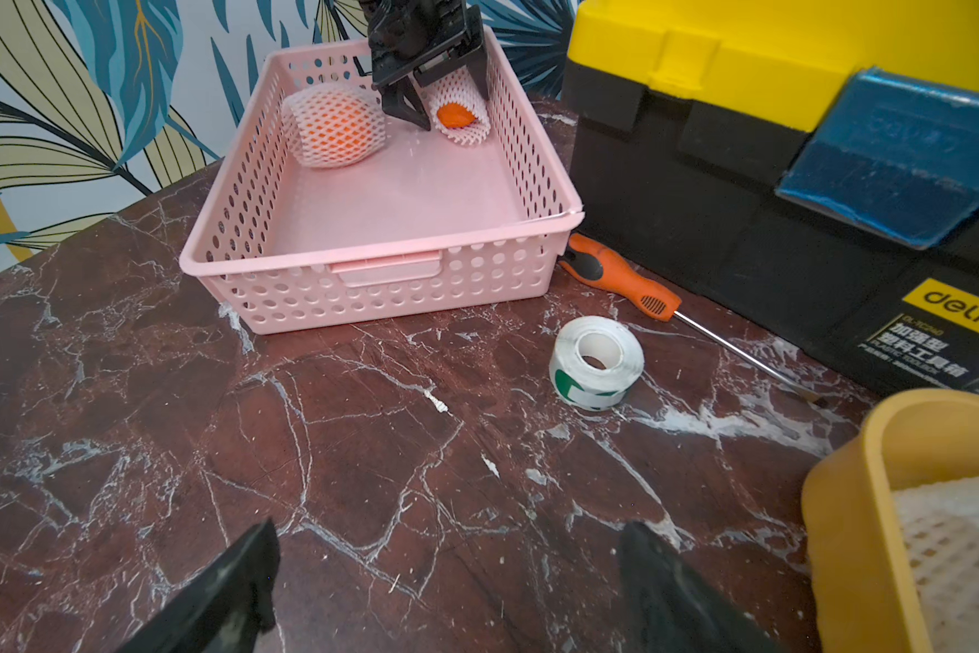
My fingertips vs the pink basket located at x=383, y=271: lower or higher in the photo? Lower
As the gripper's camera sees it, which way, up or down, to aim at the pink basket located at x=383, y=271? Up
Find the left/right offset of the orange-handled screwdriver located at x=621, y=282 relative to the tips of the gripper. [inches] 5 in right
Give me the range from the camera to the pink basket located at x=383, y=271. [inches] ~10 in
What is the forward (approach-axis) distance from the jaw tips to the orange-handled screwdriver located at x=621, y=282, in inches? ~8 in
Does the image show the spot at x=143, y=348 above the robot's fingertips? Yes
